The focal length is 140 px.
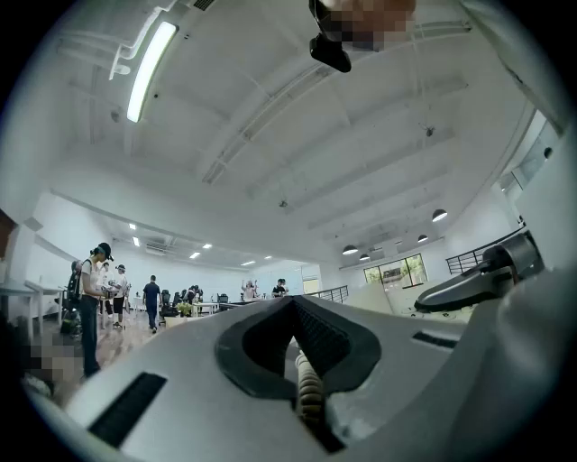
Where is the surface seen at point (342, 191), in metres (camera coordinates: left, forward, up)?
(-1.663, 4.094, 1.211)

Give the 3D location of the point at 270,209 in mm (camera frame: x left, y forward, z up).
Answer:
(629, 4221, 627)

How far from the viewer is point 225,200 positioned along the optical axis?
9.974ft

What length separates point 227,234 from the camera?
289.5 centimetres

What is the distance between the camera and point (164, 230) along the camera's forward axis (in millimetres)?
1879

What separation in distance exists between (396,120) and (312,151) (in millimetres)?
1971

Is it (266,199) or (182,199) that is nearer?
(182,199)

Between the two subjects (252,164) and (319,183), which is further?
(319,183)

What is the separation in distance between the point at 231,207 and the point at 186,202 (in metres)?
1.056

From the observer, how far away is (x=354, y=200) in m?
4.575

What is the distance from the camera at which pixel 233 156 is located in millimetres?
2275

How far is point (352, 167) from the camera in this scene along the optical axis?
3219 millimetres

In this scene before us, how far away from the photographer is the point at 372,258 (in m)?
6.833

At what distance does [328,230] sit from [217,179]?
5.078 metres

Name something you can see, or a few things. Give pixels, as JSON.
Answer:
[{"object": "coiled cord", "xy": [308, 393]}]

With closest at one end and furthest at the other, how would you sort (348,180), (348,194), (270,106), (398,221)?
(270,106), (348,180), (348,194), (398,221)

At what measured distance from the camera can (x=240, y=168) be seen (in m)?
2.779

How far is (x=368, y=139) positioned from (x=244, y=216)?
3486 millimetres
